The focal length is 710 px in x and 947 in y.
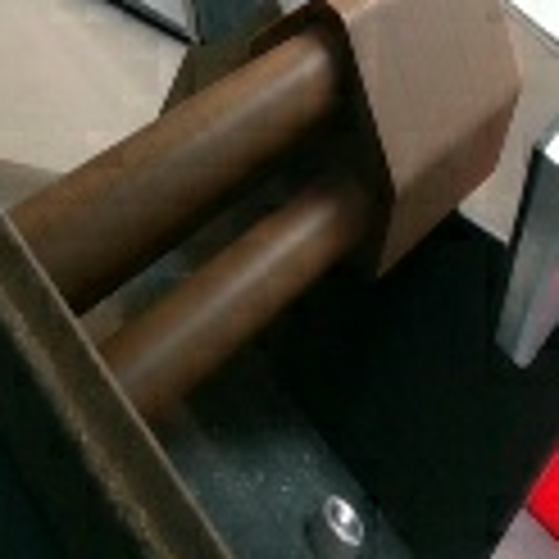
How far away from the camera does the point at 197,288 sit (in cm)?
12.3

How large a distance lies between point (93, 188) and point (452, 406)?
8.1cm

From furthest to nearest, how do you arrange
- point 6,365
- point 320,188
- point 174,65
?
point 174,65 → point 320,188 → point 6,365

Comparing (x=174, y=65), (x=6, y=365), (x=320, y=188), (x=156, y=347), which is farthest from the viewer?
(x=174, y=65)

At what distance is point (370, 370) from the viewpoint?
15.8cm

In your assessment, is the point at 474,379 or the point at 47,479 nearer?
the point at 47,479

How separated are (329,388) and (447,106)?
0.056 m

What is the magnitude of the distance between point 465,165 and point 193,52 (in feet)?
0.261

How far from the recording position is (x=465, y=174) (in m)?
0.149

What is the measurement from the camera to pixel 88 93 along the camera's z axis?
259 millimetres

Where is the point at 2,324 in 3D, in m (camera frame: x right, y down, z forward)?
(-0.031, 0.004, 0.083)

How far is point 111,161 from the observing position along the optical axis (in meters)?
0.115

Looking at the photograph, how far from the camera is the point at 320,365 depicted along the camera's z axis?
16.5 cm

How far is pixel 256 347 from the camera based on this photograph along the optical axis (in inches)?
6.89

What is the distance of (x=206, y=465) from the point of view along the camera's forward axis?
0.433 ft

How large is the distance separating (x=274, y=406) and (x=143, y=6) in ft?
0.912

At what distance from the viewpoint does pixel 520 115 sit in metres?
0.569

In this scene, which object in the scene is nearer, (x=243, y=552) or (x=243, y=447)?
(x=243, y=552)

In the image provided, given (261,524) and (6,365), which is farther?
(261,524)

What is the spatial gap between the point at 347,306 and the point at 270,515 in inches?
1.70

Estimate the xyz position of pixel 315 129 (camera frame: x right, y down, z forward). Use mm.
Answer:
(7, -21, 133)

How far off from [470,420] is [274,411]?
43 mm

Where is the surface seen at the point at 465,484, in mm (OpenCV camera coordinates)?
(39, 32, 147)
